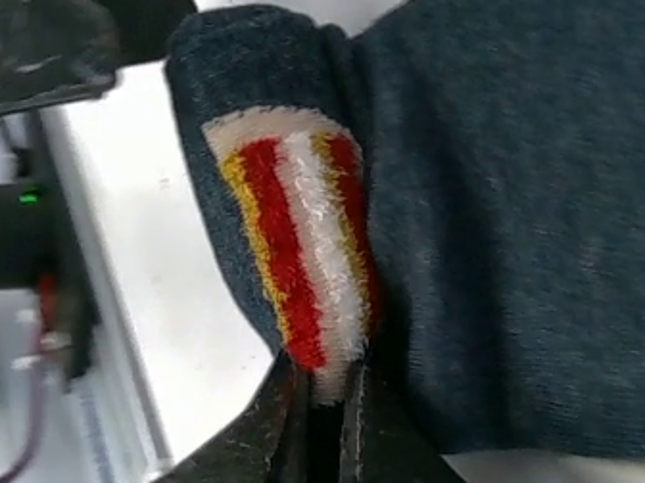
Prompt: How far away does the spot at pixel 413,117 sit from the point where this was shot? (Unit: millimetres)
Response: around 127 mm

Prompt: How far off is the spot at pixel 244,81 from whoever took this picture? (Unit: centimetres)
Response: around 13.5 cm

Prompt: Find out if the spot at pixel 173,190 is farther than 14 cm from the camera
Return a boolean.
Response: true

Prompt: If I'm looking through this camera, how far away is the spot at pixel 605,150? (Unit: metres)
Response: around 0.099 m

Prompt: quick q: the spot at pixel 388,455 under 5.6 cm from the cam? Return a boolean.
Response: false

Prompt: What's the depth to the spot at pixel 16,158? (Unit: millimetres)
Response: around 470 mm

